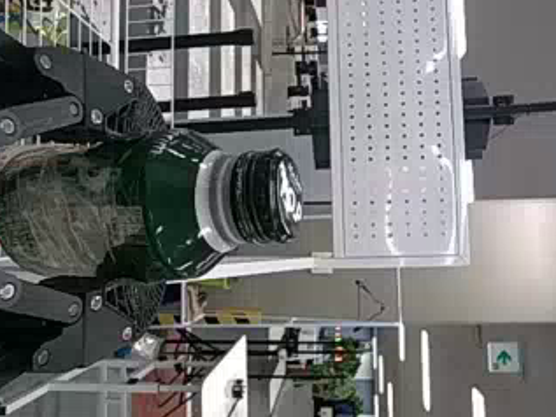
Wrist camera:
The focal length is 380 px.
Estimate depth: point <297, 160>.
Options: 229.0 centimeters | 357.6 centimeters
229.0 centimeters
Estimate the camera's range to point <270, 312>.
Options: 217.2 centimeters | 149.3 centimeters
217.2 centimeters
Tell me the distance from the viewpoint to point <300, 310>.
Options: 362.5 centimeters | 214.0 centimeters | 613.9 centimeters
214.0 centimeters
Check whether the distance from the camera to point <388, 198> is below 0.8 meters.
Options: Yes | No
Yes
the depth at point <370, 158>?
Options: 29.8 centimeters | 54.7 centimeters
54.7 centimeters
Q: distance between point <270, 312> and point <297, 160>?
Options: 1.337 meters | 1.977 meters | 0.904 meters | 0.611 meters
0.904 meters
